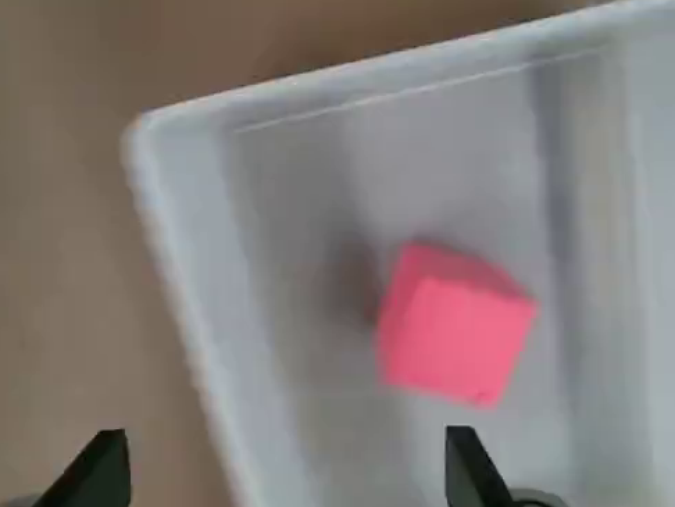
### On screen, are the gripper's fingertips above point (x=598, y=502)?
yes

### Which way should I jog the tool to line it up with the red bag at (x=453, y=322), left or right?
right

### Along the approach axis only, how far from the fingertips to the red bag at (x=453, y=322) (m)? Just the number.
0.105

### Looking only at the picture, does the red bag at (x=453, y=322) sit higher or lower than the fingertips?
higher

